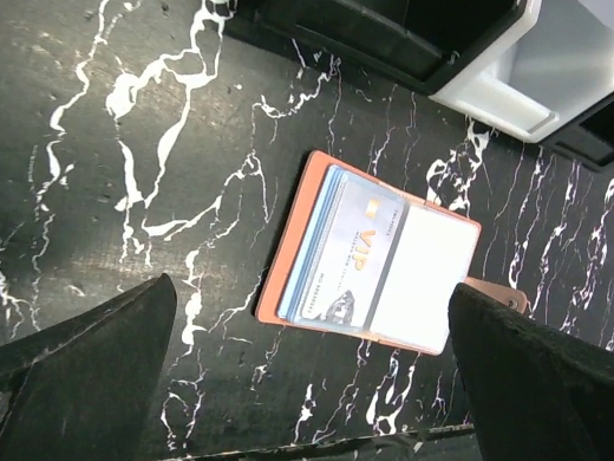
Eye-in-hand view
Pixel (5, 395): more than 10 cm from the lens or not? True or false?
False

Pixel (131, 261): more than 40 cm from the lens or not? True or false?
False

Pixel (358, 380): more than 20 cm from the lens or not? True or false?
True

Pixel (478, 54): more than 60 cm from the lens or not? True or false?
False

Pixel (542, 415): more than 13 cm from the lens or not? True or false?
False

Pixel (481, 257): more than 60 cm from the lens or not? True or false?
False

